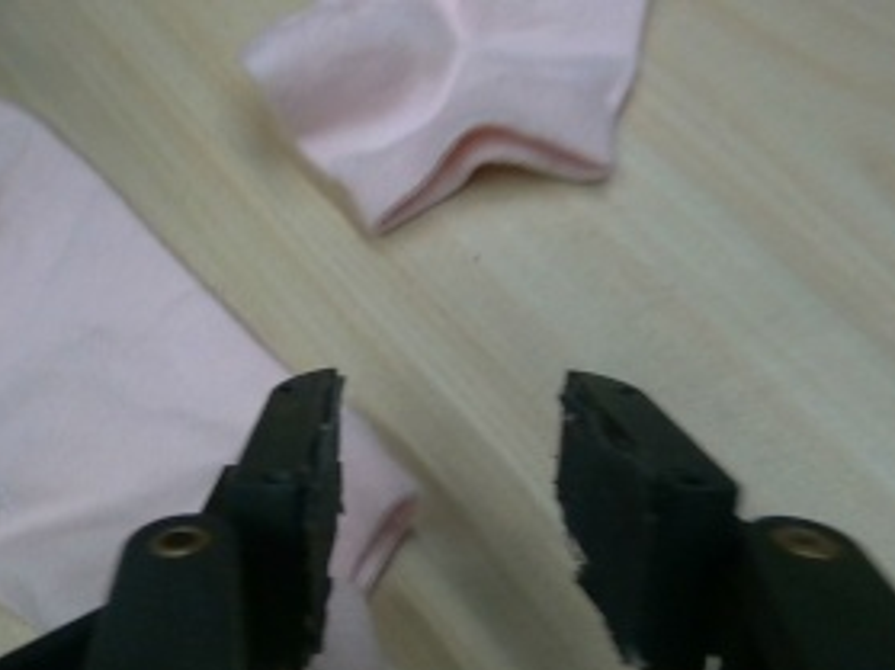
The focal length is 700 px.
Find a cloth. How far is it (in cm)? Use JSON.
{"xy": [421, 88], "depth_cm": 16.5}
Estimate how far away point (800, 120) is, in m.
0.158
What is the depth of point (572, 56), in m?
0.164
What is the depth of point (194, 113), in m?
0.178
